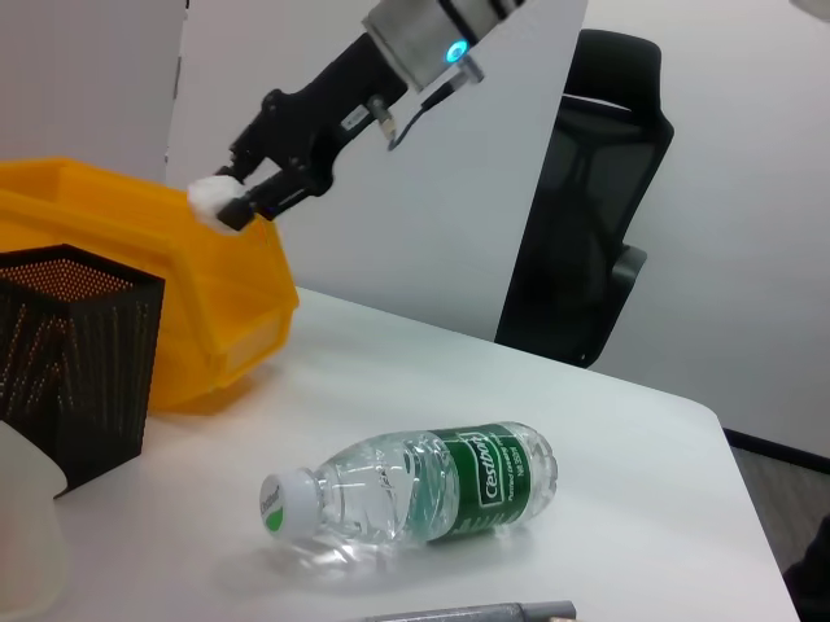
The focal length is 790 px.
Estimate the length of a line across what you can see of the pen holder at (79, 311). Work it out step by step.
Physical span: about 13.0 cm
Opposite edges: (81, 252), (81, 483)
Span in pixels = 483 - 252 = 231 px
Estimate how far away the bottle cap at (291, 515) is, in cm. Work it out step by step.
Physical span: about 3.2 cm
Opposite edges: (284, 473), (296, 538)
Span in pixels = sqrt((296 - 284)^2 + (538 - 473)^2) = 66 px
Distance = focal length * physical span / span in pixels = 790 * 3.2 / 66 = 38.3 cm
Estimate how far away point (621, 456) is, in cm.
62.2
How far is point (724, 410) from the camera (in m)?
2.583
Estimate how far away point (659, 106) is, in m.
2.168
